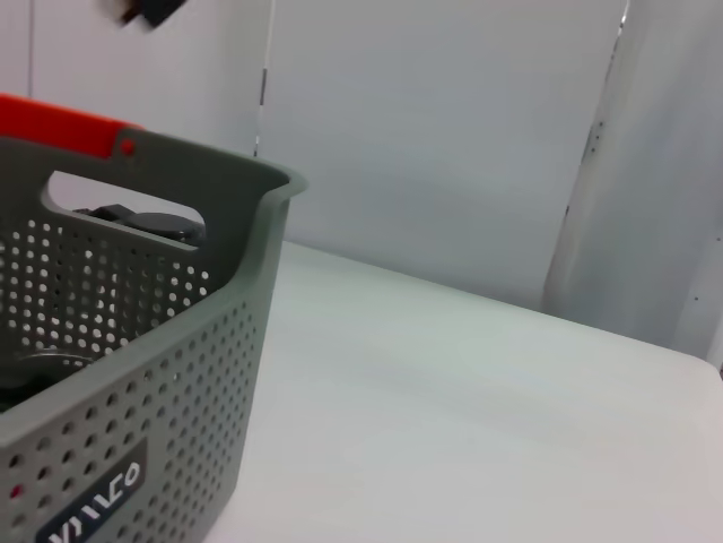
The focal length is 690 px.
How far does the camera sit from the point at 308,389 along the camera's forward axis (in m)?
0.548

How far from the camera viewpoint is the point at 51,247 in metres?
0.440

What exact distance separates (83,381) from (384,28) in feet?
2.313

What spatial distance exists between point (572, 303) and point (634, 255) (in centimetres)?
9.6

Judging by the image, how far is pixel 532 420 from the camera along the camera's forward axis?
1.871 feet

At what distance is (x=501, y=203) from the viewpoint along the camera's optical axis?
85.4 cm

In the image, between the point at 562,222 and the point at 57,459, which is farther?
the point at 562,222

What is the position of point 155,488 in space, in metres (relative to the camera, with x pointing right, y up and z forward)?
(-0.079, -0.085, 0.277)

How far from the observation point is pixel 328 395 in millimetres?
546

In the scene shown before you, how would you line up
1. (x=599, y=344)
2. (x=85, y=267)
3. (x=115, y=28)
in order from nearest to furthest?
1. (x=85, y=267)
2. (x=115, y=28)
3. (x=599, y=344)

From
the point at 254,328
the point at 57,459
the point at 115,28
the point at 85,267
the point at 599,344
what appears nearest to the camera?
the point at 57,459

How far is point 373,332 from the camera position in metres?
0.680

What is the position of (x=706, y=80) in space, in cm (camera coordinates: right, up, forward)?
(39.5, 21.9, 78.0)

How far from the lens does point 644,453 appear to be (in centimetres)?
55.4

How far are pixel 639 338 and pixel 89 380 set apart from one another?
80.9 centimetres

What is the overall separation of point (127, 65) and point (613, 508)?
52.7 cm

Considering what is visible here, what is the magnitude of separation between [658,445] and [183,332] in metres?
0.460

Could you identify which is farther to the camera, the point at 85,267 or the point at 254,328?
the point at 85,267

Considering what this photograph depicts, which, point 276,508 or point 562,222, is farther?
point 562,222

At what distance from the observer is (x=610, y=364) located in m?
0.717

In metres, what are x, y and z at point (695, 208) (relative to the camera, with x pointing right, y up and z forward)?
(0.401, 0.079, 0.817)

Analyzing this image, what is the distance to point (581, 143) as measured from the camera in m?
0.813

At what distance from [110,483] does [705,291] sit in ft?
2.594
